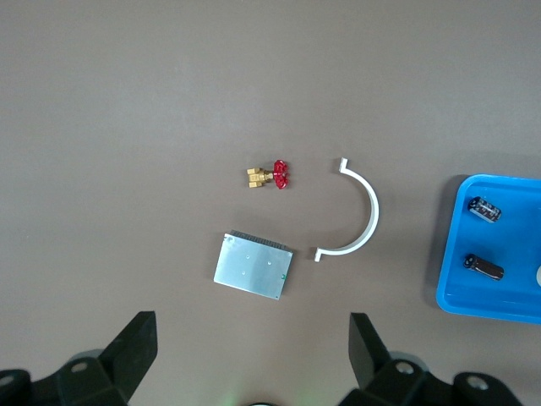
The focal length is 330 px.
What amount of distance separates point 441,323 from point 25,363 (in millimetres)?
893

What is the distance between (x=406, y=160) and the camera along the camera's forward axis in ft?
1.96

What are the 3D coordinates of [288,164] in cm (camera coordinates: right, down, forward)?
(2.9, -7.8, 61.2)

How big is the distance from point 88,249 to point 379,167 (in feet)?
1.97

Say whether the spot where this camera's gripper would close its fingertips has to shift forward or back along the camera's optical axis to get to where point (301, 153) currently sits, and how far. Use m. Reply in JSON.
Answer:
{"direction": "forward", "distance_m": 0.443}

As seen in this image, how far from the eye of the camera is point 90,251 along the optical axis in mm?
667

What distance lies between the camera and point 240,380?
69.6cm

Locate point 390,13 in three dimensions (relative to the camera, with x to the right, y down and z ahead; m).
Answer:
(0.200, -0.332, 0.557)

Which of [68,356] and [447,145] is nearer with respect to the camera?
[447,145]

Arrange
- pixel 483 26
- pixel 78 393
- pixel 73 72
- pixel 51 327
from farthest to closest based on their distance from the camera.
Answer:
pixel 51 327, pixel 73 72, pixel 483 26, pixel 78 393

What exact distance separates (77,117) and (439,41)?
26.52 inches

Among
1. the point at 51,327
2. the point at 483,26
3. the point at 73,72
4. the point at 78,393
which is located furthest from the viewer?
the point at 51,327

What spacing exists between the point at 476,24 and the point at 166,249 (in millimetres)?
691

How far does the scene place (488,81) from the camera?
1.856ft

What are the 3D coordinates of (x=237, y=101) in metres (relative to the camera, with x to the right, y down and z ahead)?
(-0.064, -0.191, 0.598)

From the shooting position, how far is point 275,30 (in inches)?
22.58

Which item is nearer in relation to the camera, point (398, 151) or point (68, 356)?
point (398, 151)

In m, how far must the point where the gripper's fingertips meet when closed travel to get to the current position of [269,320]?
0.53

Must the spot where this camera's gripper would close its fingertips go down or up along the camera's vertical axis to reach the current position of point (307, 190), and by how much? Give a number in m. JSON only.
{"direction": "up", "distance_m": 0.092}

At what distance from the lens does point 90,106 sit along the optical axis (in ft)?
2.02

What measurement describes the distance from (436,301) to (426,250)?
107 mm

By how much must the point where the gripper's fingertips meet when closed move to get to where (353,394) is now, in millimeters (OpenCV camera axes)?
(32, -13, -79)

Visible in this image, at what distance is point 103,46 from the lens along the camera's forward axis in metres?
0.60

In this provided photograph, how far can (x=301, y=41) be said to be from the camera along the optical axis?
57.4 cm

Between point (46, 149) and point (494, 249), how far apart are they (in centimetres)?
88.2

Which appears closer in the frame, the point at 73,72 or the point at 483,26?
the point at 483,26

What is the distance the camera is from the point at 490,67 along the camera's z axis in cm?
56.1
